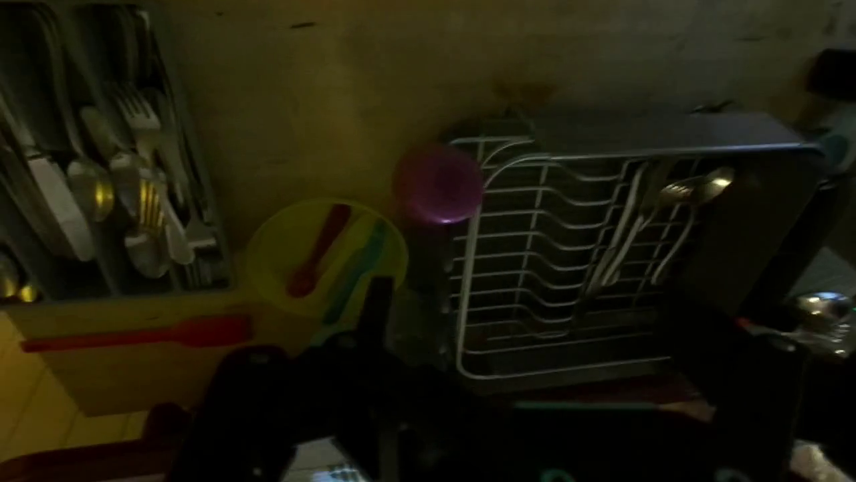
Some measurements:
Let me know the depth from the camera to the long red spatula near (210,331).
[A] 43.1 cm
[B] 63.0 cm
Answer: [B] 63.0 cm
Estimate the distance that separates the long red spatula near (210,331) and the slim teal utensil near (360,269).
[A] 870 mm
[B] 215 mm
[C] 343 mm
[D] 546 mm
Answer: [B] 215 mm
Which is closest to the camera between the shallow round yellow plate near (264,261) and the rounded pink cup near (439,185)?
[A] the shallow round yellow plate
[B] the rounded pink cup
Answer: [B] the rounded pink cup
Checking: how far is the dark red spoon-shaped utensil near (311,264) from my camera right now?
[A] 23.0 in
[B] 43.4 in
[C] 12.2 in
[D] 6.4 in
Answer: [A] 23.0 in
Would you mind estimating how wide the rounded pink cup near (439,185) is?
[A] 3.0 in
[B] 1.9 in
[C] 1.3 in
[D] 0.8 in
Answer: [A] 3.0 in
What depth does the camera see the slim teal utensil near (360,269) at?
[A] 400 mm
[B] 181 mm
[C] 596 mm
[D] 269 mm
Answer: [C] 596 mm
